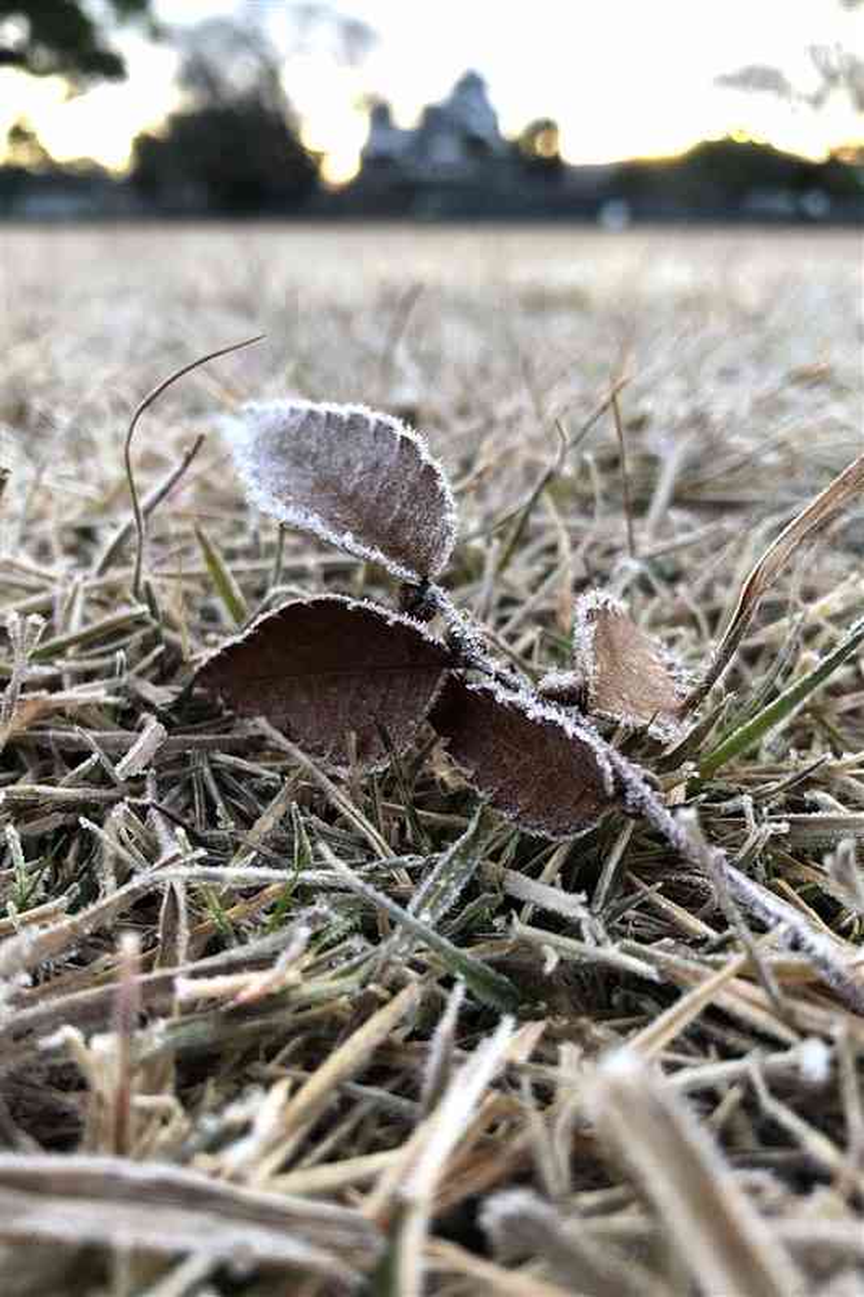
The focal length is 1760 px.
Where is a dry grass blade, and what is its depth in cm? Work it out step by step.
Position in the image: (130, 438)
Endpoints: (133, 597), (198, 357)
Size in pixels = √((198 - 133)² + (597 - 357)²) = 249 px
Actual size ≈ 3.2 cm
Depth = focal length · actual size / size in pixels = 1760 · 3.2 / 249 = 22.6 cm
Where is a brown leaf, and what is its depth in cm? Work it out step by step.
Position in the image: (331, 676)
Endpoints: (201, 667), (438, 686)
Size in pixels = √((438 - 201)² + (686 - 667)²) = 238 px
Actual size ≈ 2.7 cm
Depth = focal length · actual size / size in pixels = 1760 · 2.7 / 238 = 20.0 cm
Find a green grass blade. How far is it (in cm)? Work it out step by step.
Position in the image: (222, 579)
Endpoints: (196, 526), (242, 624)
Size in pixels = √((242 - 196)² + (624 - 526)²) = 108 px
Actual size ≈ 1.5 cm
Depth = focal length · actual size / size in pixels = 1760 · 1.5 / 108 = 24.4 cm
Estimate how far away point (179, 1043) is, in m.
0.174
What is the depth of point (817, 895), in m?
0.200
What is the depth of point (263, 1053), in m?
0.179
